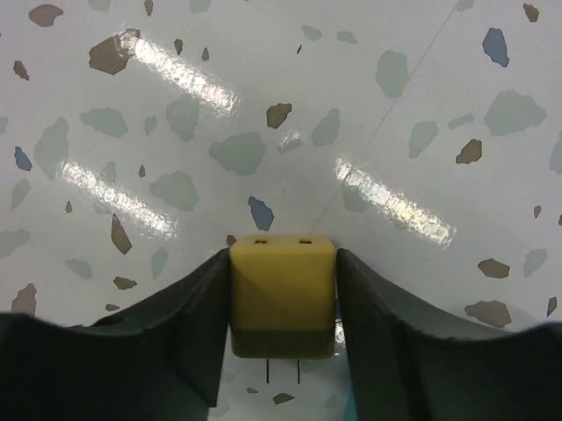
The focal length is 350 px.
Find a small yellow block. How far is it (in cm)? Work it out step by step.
Position in the image: (284, 284)
Endpoints: (232, 297), (334, 297)
Apparent size = 334 - 232 = 102 px
Physical size: about 3.8 cm
Depth = focal length * physical size / apparent size = 350 * 3.8 / 102 = 13.0 cm
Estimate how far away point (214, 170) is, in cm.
14.9
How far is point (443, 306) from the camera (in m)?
0.154
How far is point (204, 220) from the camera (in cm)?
15.2
